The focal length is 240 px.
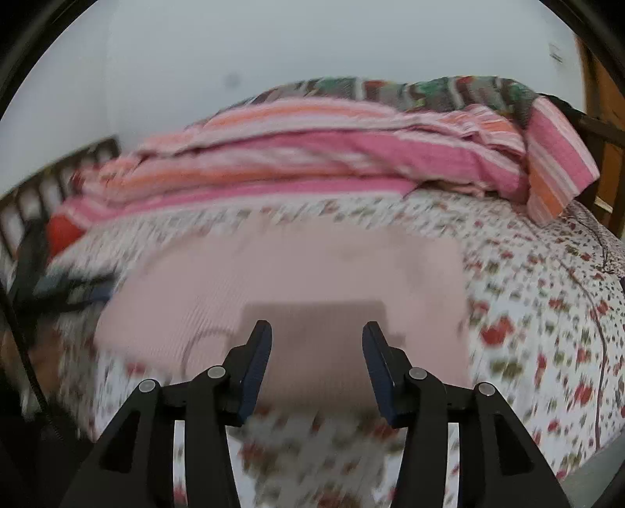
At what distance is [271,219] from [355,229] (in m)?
0.170

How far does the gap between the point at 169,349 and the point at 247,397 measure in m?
0.166

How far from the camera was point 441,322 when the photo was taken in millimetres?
177

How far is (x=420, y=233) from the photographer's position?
324 mm

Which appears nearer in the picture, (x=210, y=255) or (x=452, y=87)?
(x=210, y=255)

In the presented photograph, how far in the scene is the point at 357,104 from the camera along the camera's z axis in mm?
485

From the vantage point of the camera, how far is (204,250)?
320mm

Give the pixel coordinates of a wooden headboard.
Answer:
(47,184)

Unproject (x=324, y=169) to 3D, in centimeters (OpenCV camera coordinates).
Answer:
(1.4, -21.1, 49.7)

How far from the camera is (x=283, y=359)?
17.3cm

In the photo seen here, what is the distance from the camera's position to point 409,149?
43.0 cm

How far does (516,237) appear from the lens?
293 mm

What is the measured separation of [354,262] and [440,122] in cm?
42.0

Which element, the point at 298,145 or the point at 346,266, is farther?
the point at 298,145

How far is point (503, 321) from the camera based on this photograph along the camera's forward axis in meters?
0.163

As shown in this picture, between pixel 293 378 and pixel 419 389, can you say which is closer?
pixel 419 389

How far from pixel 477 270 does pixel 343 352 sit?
0.182m

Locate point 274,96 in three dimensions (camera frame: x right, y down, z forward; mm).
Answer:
(-118, -466, 534)
